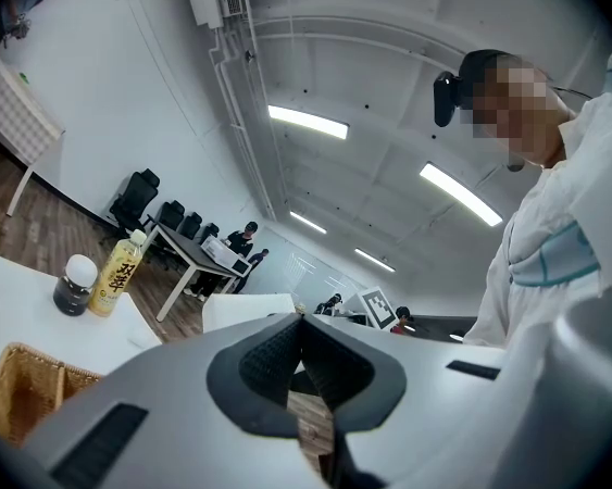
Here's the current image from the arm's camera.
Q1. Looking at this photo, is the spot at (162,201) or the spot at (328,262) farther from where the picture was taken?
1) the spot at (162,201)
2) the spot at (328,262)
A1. 2)

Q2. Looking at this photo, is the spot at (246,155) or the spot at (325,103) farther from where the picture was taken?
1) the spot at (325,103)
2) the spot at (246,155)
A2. 2)

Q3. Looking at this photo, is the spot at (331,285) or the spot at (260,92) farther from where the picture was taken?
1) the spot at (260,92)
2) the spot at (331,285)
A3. 2)

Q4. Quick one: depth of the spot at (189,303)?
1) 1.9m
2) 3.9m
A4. 1)

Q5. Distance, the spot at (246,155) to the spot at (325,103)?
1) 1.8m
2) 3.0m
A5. 1)

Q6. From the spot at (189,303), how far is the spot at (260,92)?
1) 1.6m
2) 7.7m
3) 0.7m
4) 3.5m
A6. 4)

